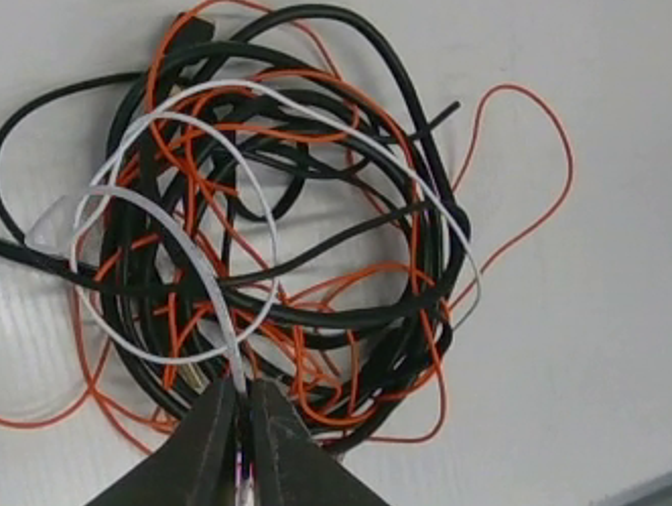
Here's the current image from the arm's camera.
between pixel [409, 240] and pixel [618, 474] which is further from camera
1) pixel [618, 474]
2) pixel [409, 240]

1

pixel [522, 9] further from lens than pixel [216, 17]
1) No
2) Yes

2

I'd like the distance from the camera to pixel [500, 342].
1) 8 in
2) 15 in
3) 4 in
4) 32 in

2

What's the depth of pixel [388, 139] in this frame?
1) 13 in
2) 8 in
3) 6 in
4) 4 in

1

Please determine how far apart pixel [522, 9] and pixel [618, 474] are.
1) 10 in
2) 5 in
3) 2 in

1

